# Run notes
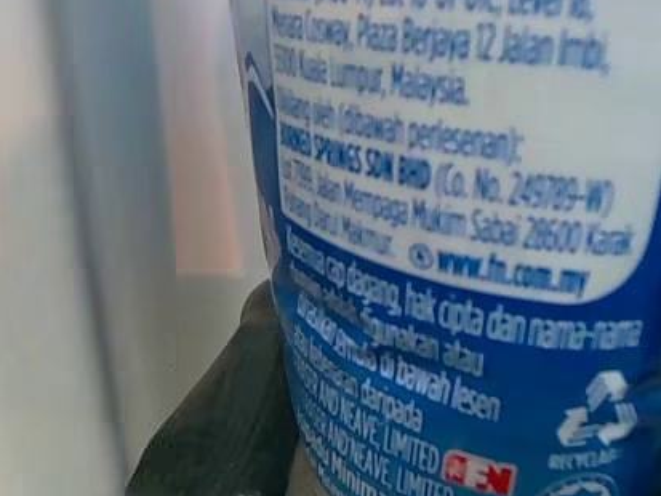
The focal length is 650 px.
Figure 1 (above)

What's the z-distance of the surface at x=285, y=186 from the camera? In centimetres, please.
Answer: Roughly 6.3 cm from the viewpoint.
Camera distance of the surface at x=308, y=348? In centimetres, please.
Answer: It's roughly 6.5 cm from the lens.
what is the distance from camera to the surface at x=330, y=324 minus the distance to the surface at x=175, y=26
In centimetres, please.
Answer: Something like -4.9 cm.
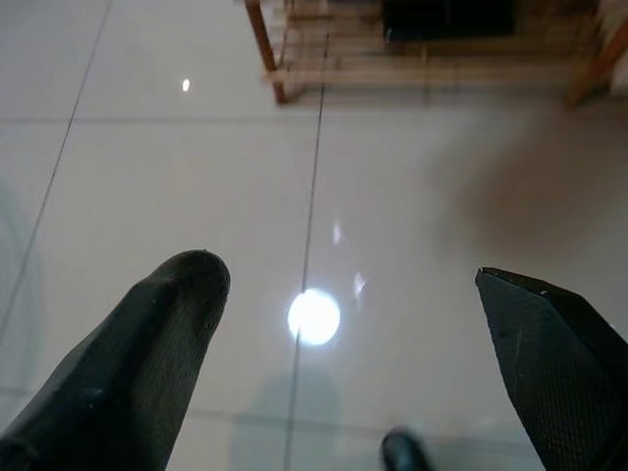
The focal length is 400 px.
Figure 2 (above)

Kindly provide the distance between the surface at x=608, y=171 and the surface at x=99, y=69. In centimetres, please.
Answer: 121.2 cm
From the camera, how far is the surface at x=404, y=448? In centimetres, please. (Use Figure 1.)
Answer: I'd estimate 6.0 cm.
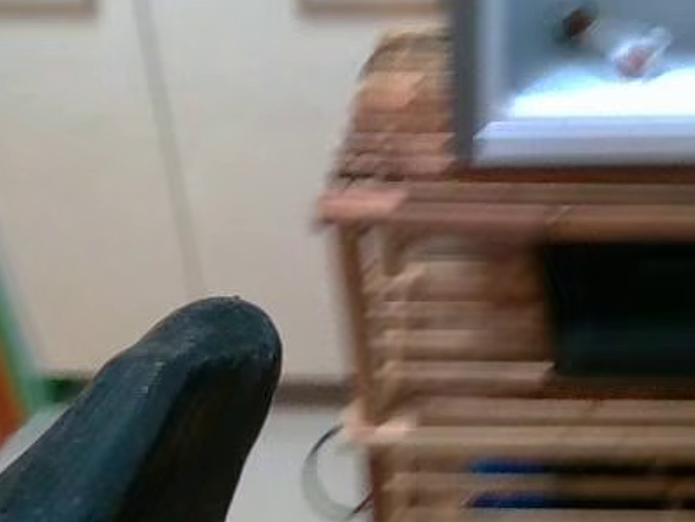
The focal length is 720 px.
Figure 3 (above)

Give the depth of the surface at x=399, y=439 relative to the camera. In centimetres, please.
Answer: Depth: 54.7 cm.
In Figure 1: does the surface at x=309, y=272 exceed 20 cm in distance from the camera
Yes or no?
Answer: No
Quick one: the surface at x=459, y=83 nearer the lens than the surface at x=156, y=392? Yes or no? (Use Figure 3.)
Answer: No
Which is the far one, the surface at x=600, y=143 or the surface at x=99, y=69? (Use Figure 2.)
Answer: The surface at x=99, y=69 lies farther out.
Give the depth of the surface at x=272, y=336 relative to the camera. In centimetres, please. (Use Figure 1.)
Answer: It's 7.5 cm away.
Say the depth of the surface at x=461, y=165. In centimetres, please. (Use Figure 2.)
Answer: Around 82.9 cm.
